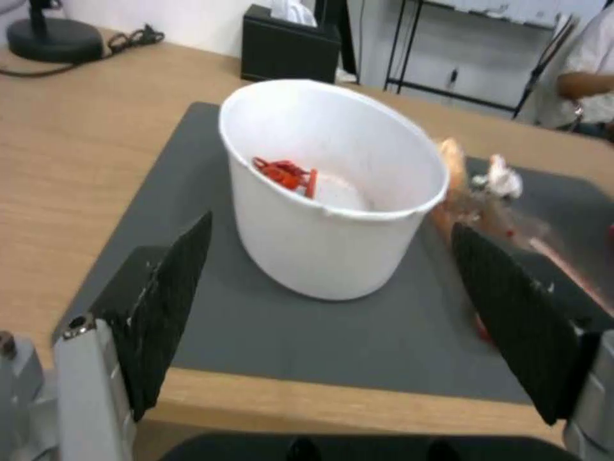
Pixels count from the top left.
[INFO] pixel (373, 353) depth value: 26.9 cm
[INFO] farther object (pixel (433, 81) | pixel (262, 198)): pixel (433, 81)
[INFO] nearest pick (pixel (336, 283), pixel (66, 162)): pixel (336, 283)
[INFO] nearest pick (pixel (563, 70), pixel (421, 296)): pixel (421, 296)
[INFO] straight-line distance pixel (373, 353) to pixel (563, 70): 210.2 cm
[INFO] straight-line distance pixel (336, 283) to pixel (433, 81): 310.0 cm
